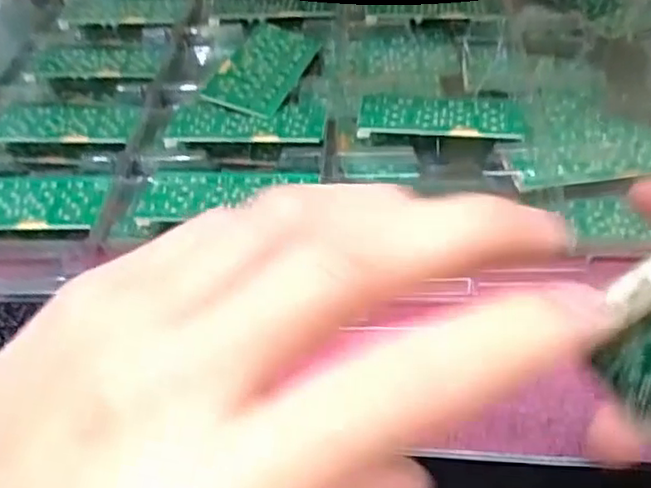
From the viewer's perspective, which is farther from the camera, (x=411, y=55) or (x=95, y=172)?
(x=411, y=55)

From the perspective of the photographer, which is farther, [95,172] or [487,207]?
[95,172]

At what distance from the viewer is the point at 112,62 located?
45.2 centimetres

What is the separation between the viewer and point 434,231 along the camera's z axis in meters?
0.116

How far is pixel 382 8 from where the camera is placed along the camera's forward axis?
0.468m

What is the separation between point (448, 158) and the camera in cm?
37.9

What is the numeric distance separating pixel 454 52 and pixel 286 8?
5.03 inches

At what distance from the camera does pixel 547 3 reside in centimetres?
48.4

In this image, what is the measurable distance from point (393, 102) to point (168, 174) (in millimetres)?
141

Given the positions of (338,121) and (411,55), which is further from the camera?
(411,55)

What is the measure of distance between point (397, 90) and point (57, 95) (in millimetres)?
230

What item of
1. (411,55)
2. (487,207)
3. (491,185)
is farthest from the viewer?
(411,55)

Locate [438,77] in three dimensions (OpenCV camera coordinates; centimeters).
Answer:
(7.6, -11.2, 44.1)

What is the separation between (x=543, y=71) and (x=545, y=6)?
0.069m

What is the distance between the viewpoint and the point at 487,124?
14.81 inches

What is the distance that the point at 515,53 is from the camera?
0.452 metres

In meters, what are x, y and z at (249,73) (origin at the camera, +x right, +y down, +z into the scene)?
(-0.049, -0.109, 0.420)

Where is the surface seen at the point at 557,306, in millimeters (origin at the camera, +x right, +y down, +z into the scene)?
(41, 11, 116)

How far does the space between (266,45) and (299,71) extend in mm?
33

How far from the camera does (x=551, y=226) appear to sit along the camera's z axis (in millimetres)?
136

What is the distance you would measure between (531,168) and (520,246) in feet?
0.822

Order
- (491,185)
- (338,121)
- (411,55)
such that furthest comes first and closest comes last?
1. (411,55)
2. (338,121)
3. (491,185)

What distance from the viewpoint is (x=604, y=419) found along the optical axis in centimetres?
17.8
